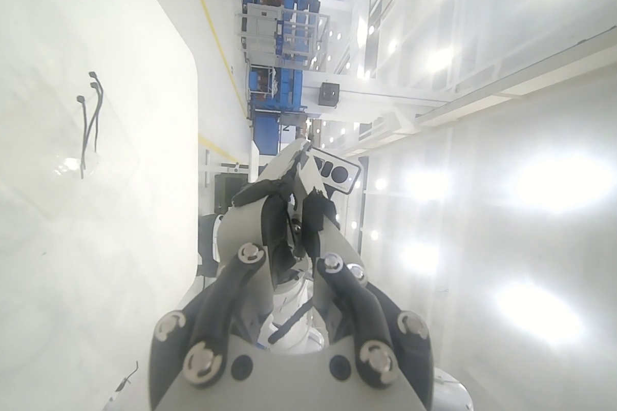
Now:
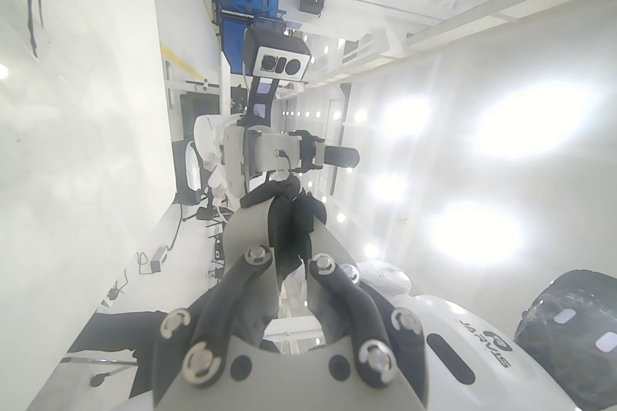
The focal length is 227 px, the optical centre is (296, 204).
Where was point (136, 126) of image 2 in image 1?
[165, 217]
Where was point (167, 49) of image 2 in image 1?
[207, 141]
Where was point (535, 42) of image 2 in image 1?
[546, 112]
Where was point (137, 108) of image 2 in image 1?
[168, 201]
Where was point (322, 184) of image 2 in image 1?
hidden
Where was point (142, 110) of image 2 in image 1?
[172, 202]
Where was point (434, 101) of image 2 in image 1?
[454, 168]
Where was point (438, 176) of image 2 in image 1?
[474, 243]
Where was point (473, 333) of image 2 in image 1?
out of view
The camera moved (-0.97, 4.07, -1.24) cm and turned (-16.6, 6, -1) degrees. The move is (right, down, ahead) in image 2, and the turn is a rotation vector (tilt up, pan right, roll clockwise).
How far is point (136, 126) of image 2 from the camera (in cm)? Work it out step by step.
Same point in image 1: (165, 217)
Lens distortion: small
With the camera's turn undone = (165, 217) rotated by (16.6, -6, 1) degrees = (127, 146)
Parallax in y = 146 - 126 = 20 px
Pixels from centre = 146 - 204 = -58 px
Depth = (focal length * move down - pixels from centre * move ahead) / parallax = (227 * 4.07 - (-58) * (-1.24)) / 20 = (923.89 - 71.92) / 20 = 851.97 / 20 = 42.6 cm
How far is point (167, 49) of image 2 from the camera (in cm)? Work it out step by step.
Same point in image 1: (207, 141)
Lens distortion: small
With the camera's turn undone = (207, 141) rotated by (16.6, -6, 1) degrees = (165, 53)
Parallax in y = 53 - 49 = 4 px, too small to triangulate
Estimated depth ≈ 239.7 cm
